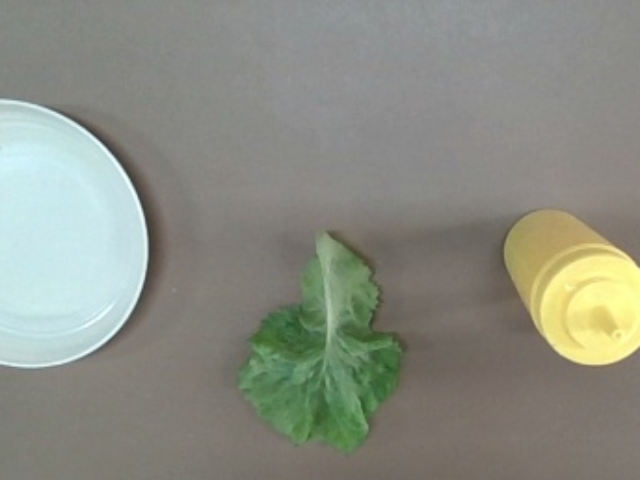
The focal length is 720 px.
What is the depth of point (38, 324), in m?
0.556
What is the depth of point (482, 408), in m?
0.568
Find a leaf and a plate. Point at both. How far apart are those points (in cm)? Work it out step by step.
Leaf: at (317, 374), depth ≈ 54.8 cm
Plate: at (15, 244), depth ≈ 54.4 cm
Difference across the image ≈ 25.0 cm
Depth difference = 54.8 - 54.4 = 0.4 cm
Straight-line distance = √(difference across the image² + depth difference²) = √(25.0² + 0.4²) = 25.0 cm
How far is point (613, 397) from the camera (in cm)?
56.2
